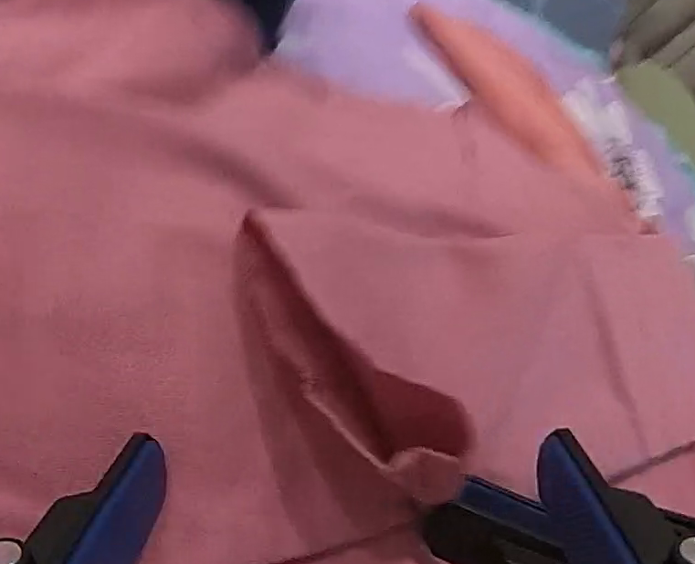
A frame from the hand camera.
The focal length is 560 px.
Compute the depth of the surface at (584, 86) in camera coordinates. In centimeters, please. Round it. Roughly 65 cm from the viewpoint.
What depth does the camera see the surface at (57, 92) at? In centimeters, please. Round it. 13 cm.
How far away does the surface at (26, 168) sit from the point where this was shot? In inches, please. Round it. It's roughly 5 in from the lens.
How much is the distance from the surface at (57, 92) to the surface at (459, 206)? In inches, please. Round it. Around 6 in.
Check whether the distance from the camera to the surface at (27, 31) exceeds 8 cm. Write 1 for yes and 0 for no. 1
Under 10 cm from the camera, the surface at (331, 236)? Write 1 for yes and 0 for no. 0
